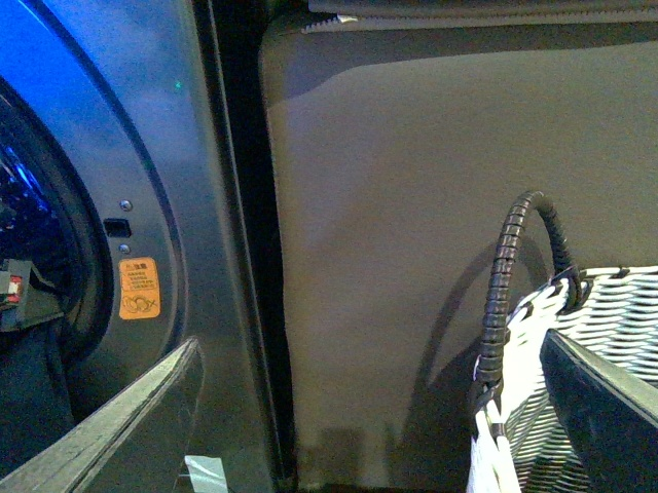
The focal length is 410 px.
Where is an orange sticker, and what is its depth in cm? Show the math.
Location: (140, 287)
Edge pixels: (121, 289), (158, 289)
Size in the image = 158 − 121 = 37 px
Physical size ≈ 3.1 cm
Depth = focal length × physical size / size in the image = 410 × 3.1 / 37 = 34.4 cm
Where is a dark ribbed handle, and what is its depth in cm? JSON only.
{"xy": [533, 200], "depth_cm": 20.3}
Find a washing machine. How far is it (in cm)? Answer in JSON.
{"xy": [117, 158], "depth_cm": 27.0}
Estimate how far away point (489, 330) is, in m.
0.182
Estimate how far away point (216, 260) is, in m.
0.308
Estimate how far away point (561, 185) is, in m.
0.268
